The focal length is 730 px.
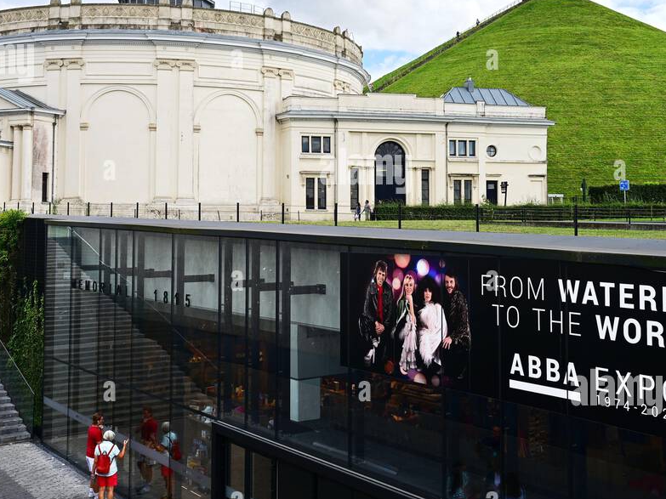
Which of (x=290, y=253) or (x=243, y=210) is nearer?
(x=290, y=253)

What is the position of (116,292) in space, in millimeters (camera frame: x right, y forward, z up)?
(-5713, 19662, -1128)

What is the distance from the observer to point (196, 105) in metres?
51.6

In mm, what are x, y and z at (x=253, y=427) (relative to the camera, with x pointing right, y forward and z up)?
(-1426, 13542, -3216)

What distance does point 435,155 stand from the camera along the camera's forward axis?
52958 mm

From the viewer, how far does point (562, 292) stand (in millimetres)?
8566

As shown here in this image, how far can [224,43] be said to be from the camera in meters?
51.6

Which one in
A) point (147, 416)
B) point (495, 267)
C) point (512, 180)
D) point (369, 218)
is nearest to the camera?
point (495, 267)

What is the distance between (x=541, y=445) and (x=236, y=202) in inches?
1784

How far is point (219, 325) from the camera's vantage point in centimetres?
1539

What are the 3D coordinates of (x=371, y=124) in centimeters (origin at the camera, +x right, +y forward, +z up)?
(275, 5184, 896)

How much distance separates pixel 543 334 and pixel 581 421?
1105 mm

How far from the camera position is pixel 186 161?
5132cm

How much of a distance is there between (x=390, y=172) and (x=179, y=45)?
682 inches

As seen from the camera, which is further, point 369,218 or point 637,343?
point 369,218

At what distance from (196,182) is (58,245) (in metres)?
28.2

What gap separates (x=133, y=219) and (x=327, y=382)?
37.7 ft

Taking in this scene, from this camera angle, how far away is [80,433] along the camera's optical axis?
21321 millimetres

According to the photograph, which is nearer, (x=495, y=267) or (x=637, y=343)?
(x=637, y=343)

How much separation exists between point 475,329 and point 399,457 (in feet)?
7.15

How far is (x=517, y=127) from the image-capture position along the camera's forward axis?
182 ft

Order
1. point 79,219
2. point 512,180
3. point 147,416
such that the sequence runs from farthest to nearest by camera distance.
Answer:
1. point 512,180
2. point 79,219
3. point 147,416

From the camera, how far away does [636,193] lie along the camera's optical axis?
60764 millimetres
